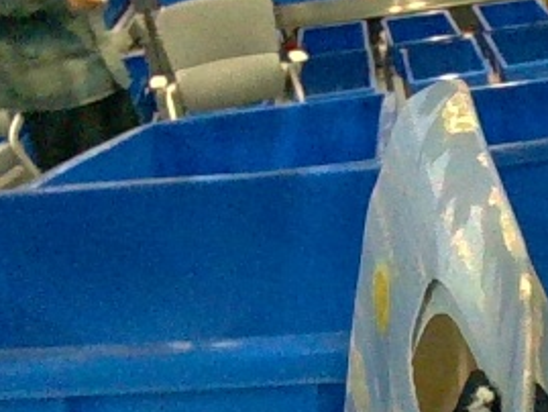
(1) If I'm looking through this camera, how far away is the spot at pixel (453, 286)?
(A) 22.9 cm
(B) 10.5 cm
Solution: (B)
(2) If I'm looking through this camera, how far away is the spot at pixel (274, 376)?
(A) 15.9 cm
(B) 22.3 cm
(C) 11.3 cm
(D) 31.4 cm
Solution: (D)
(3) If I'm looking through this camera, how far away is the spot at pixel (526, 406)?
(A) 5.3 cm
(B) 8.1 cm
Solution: (B)
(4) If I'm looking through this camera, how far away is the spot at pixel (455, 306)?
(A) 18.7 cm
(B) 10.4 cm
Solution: (B)
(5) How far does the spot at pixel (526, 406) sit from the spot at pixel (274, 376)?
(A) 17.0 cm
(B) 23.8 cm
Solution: (B)
